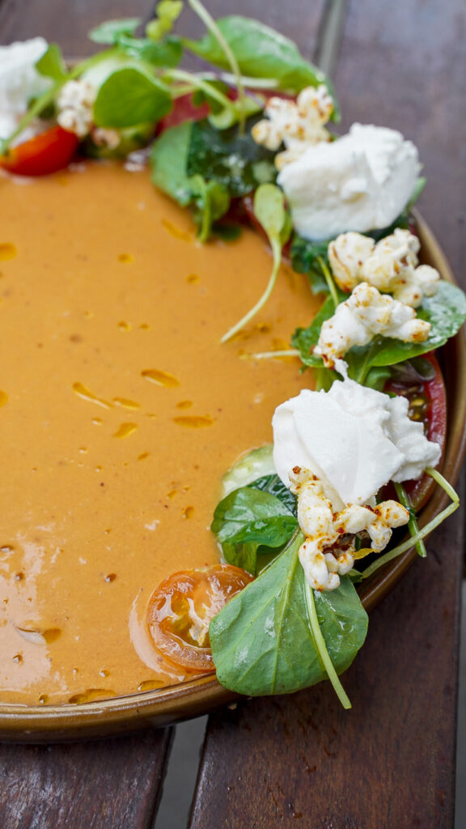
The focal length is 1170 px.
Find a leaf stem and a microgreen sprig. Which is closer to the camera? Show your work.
Leaf stem: at (323, 647), depth ≈ 26.3 cm
Microgreen sprig: at (277, 240), depth ≈ 34.9 cm
Compare the depths: 26.3 < 34.9
Answer: leaf stem
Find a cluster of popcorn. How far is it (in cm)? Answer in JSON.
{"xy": [335, 529], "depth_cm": 27.1}
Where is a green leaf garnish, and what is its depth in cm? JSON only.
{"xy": [284, 630], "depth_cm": 26.6}
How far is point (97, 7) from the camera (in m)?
0.462
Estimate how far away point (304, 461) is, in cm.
28.6
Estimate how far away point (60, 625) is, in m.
0.285
